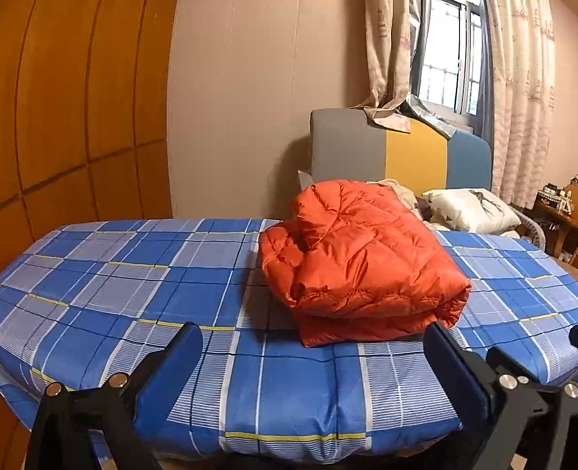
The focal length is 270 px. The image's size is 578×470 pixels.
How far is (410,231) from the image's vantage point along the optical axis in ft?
1.207

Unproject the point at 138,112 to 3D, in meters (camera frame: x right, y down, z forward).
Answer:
(-0.826, -0.672, 1.184)

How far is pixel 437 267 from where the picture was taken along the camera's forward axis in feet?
0.985

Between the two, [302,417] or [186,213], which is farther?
[186,213]

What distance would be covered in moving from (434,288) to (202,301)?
1.131 ft

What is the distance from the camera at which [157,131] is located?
4.715ft

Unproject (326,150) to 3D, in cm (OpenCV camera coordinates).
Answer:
(18.2, -42.1, 127.4)

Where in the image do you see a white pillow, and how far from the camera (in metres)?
(473, 209), 0.977 metres

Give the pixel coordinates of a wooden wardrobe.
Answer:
(50,89)

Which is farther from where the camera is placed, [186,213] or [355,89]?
[186,213]

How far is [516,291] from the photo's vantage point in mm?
447

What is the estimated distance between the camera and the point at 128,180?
47.79 inches

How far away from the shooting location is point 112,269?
0.487m

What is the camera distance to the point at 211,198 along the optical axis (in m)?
1.764

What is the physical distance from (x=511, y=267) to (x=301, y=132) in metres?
1.341

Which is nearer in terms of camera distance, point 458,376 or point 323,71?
point 458,376

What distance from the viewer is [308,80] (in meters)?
1.412

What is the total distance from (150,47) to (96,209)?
951mm

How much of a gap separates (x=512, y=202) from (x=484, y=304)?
169.5cm
